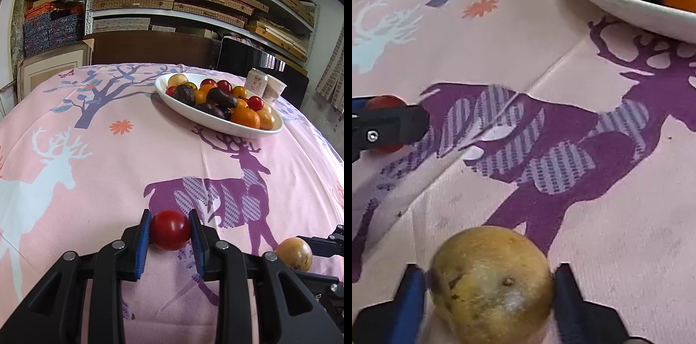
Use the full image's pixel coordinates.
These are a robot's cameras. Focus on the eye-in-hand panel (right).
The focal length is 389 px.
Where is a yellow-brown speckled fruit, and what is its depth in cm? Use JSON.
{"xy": [491, 290], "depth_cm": 10.7}
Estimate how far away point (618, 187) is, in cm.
16.1
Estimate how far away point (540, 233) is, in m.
0.157
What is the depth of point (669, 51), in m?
0.211
